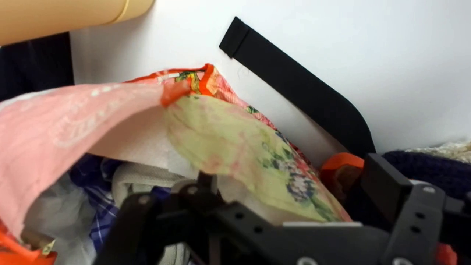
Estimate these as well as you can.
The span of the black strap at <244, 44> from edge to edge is 3.7 cm.
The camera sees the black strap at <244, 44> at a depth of 29.2 cm.
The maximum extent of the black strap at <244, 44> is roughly 19.9 cm.
